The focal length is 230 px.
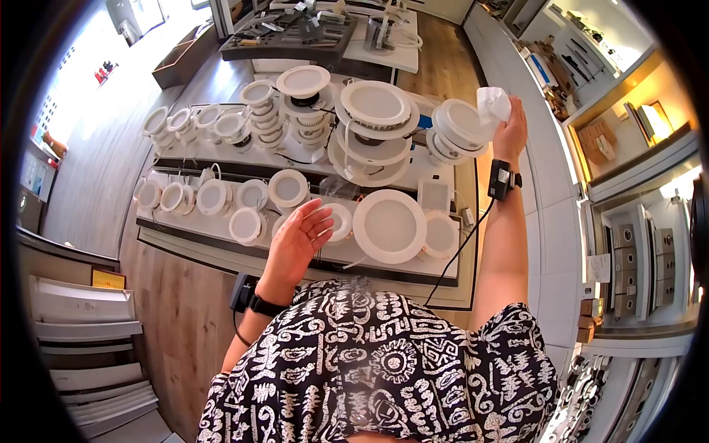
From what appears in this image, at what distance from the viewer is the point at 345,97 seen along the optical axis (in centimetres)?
37.8

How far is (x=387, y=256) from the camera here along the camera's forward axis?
1.604 ft

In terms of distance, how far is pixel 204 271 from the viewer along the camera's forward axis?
116.0 centimetres

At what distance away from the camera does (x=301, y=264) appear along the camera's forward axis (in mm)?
365

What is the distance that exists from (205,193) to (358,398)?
21.38 inches

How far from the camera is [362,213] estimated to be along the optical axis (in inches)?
19.63

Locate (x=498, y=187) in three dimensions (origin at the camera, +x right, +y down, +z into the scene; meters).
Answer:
(0.233, -0.075, 0.333)

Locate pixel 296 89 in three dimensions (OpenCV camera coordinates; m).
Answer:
(-0.132, -0.287, 0.382)

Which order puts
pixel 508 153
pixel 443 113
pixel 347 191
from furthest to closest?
pixel 347 191
pixel 443 113
pixel 508 153

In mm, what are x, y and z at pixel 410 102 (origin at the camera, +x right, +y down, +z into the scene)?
(100, -266, 409)

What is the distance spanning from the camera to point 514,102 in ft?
1.029

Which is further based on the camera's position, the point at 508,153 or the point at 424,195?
the point at 424,195

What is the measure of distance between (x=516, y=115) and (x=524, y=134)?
4.0cm

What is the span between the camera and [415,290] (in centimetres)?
62.4

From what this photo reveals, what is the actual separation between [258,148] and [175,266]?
1.170 metres

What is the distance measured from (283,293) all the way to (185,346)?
140.8 centimetres

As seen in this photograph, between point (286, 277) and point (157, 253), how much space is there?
147.4 centimetres

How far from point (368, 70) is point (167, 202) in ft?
2.576

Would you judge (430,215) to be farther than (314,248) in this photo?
Yes

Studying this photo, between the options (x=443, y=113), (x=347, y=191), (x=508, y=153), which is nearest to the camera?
(x=508, y=153)

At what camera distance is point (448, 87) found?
187.5 cm

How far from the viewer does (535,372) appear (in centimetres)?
15.8

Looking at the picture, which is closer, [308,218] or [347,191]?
[308,218]
